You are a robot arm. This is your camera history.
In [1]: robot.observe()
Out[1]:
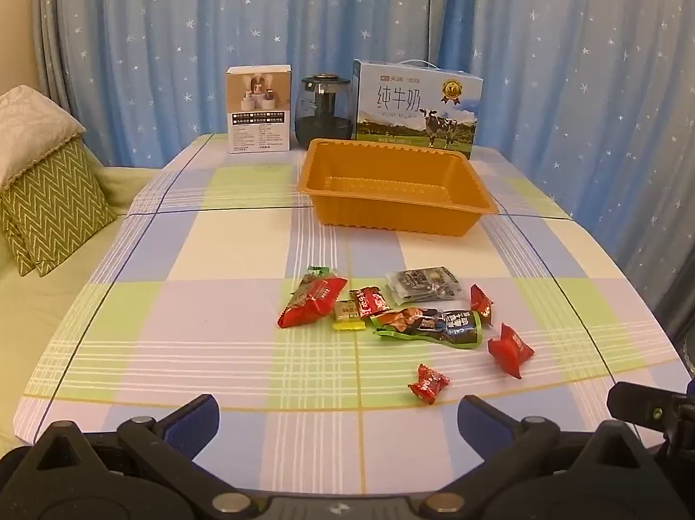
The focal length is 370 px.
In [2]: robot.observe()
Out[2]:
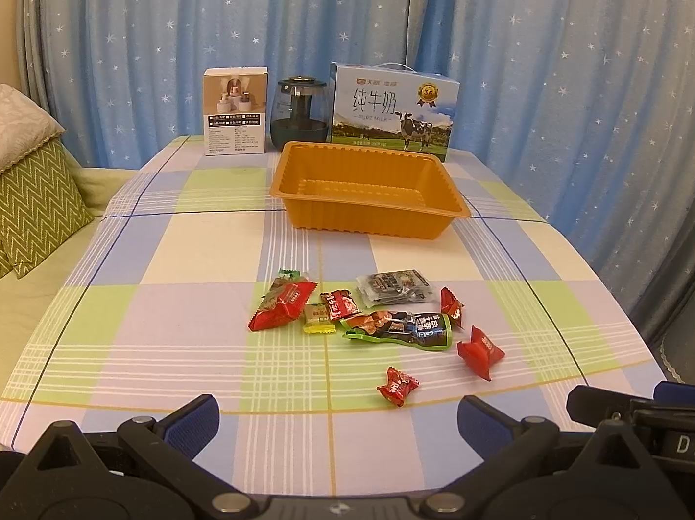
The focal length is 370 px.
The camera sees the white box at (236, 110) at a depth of 654 millimetres.
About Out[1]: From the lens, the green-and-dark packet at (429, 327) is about 350 millimetres away.
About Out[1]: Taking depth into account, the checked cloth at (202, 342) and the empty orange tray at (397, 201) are 288 millimetres apart.
